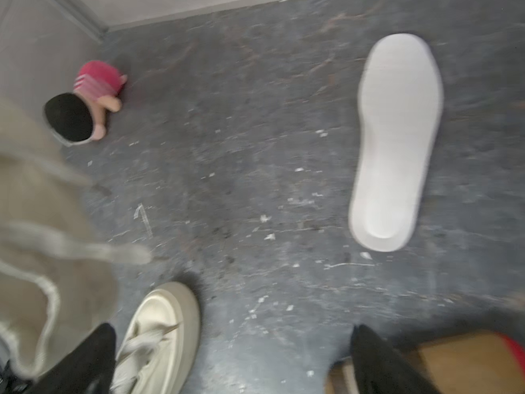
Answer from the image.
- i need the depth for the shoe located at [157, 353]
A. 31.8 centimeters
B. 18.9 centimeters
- A. 31.8 centimeters
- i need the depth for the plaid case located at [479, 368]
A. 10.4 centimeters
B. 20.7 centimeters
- B. 20.7 centimeters
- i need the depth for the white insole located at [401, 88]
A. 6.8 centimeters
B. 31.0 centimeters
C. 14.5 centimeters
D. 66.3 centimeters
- B. 31.0 centimeters
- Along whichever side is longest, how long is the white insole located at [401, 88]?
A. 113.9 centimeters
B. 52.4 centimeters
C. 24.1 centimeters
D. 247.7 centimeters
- C. 24.1 centimeters
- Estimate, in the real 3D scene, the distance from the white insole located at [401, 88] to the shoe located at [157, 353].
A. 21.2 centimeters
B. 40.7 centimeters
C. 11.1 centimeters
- B. 40.7 centimeters
